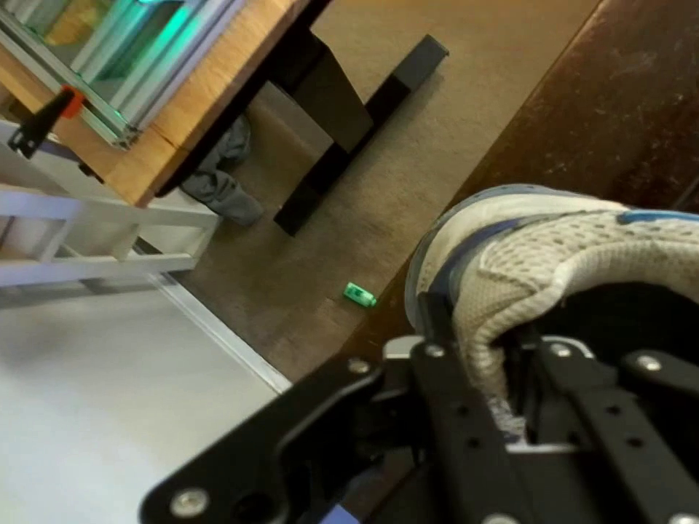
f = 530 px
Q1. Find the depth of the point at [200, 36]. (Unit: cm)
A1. 66.9

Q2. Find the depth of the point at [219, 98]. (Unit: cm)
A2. 70.0

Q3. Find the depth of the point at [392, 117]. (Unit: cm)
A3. 144.6

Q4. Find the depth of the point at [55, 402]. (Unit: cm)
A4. 92.3

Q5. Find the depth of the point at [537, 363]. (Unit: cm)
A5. 12.1

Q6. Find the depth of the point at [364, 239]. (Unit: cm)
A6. 150.9

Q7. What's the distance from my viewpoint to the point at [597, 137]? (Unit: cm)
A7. 63.5

